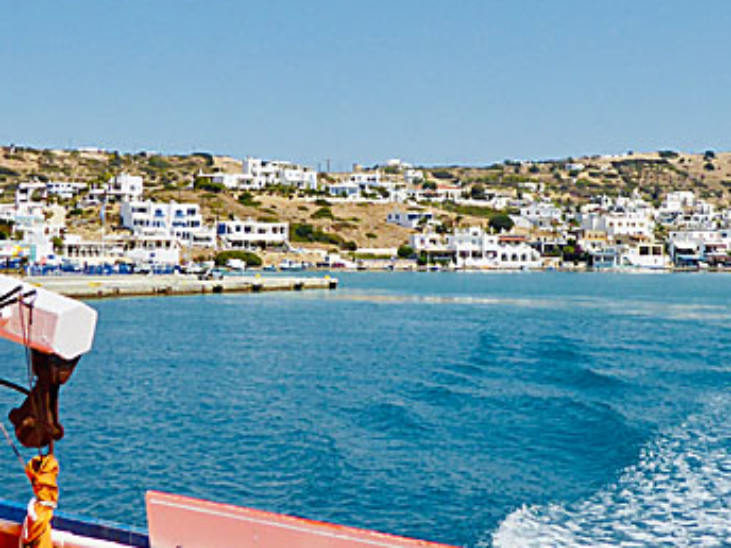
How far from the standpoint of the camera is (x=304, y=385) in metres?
34.2

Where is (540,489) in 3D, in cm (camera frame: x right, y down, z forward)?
(303, 366, 1831)

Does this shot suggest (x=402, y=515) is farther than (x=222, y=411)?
No

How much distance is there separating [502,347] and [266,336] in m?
13.4

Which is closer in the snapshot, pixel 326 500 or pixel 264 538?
pixel 264 538

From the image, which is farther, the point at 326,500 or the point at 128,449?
the point at 128,449

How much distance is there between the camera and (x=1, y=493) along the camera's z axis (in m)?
18.6

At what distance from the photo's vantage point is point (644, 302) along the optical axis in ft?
259

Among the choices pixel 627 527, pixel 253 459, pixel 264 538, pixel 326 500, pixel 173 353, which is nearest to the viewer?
pixel 264 538

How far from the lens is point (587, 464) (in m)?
20.3

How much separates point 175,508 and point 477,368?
33177 millimetres

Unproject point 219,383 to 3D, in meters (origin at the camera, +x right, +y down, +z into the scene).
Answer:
(-4.85, 3.56, 35.00)

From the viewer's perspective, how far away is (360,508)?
17.5 meters

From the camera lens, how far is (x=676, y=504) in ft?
53.4

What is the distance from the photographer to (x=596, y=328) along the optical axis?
54.0m

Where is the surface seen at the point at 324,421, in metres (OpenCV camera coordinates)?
(-1.04, 3.67, 26.70)

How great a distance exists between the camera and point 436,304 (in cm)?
7726

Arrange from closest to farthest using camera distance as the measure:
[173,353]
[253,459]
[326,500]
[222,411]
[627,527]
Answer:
[627,527] < [326,500] < [253,459] < [222,411] < [173,353]

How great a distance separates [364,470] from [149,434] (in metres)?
6.84

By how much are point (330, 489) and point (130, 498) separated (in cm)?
350

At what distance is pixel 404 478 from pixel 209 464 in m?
4.28

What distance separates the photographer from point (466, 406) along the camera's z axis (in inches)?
1120

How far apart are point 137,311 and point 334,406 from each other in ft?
144
